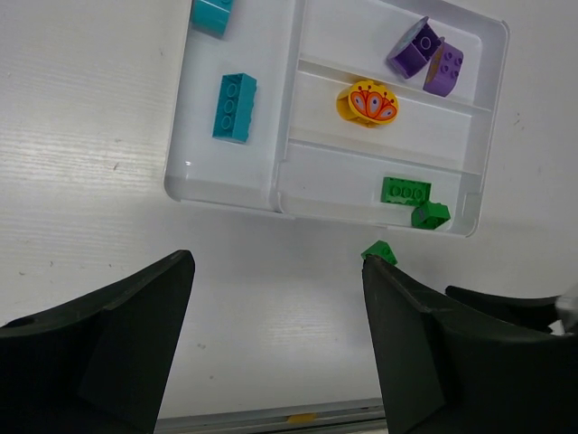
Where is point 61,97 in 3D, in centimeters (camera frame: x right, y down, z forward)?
(-21.0, -11.3, 32.4)

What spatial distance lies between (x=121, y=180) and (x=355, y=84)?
0.260 m

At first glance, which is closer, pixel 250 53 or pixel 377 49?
pixel 250 53

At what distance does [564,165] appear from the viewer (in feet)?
1.768

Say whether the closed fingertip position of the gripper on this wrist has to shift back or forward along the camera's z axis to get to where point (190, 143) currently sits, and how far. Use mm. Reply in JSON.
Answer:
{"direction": "forward", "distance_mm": 213}

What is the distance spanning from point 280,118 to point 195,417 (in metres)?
0.350

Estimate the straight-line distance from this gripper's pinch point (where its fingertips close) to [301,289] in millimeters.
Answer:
283

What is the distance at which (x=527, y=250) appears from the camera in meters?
0.534

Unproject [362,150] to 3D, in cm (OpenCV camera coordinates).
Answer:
(8.8, -8.3, 42.2)

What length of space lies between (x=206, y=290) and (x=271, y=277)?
0.074 metres

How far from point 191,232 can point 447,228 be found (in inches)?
13.16

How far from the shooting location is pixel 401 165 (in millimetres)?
442

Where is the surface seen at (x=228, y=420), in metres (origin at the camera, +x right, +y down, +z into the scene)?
(-0.071, 0.236, 0.415)

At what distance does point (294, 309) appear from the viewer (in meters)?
0.424

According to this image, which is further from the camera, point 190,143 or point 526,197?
point 526,197

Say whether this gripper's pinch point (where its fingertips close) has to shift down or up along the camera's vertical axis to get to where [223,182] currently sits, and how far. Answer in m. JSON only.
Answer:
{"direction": "up", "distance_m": 0.057}

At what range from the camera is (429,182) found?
45.9 cm

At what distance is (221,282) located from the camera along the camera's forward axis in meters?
0.392

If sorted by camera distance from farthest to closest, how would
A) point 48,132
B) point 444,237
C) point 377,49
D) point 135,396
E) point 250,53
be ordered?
point 444,237 → point 377,49 → point 250,53 → point 48,132 → point 135,396

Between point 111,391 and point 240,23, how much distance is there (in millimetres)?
372

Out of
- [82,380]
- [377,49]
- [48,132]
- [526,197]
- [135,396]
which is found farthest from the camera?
[526,197]

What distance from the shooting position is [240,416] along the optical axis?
1.376ft

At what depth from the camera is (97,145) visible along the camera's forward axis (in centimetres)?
33.8

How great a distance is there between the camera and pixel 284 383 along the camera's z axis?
433mm

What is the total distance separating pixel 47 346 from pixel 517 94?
59.8 cm

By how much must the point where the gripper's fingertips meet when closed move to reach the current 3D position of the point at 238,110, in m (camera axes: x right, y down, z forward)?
(-0.043, -0.123, 0.194)

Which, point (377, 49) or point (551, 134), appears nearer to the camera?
point (377, 49)
